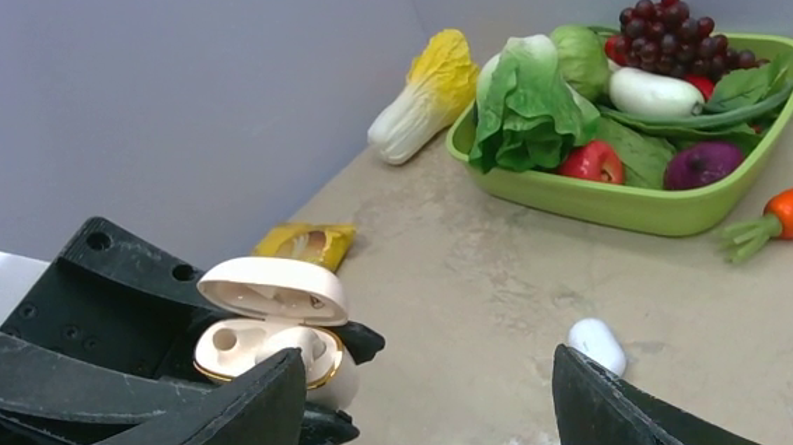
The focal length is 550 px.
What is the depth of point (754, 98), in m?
0.548
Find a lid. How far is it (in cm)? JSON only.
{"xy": [259, 287], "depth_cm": 17.1}
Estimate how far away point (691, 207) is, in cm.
50.4
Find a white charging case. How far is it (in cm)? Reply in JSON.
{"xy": [285, 298], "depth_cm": 17.8}
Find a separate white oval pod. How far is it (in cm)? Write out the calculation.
Position in the image: (593, 339)
Edges: (573, 326), (626, 358)
Span in pixels = sqrt((626 - 573)^2 + (358 - 326)^2) = 62 px
Physical span ≈ 5.4 cm
Depth = focal length * physical span / span in pixels = 550 * 5.4 / 62 = 47.9 cm
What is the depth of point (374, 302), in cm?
65.5
